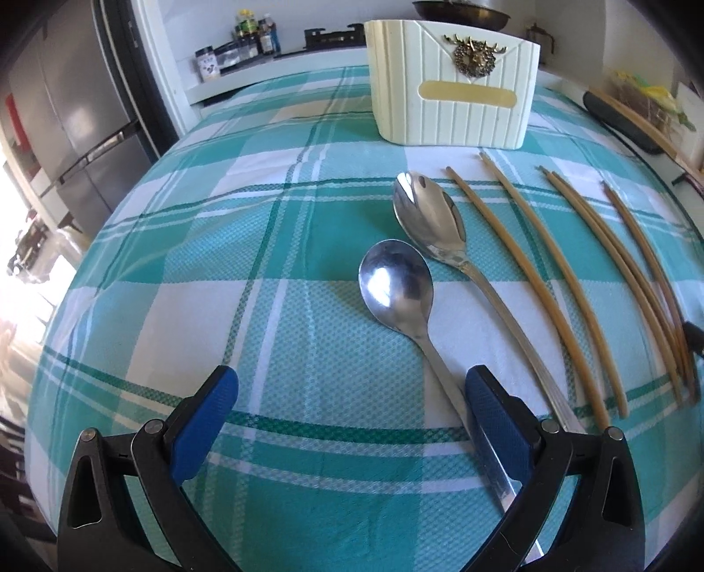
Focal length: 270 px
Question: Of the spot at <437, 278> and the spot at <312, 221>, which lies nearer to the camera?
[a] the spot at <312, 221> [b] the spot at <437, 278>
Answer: b

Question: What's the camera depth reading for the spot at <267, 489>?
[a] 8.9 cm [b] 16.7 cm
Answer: a

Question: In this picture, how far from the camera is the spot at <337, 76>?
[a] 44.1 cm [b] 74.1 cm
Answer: a

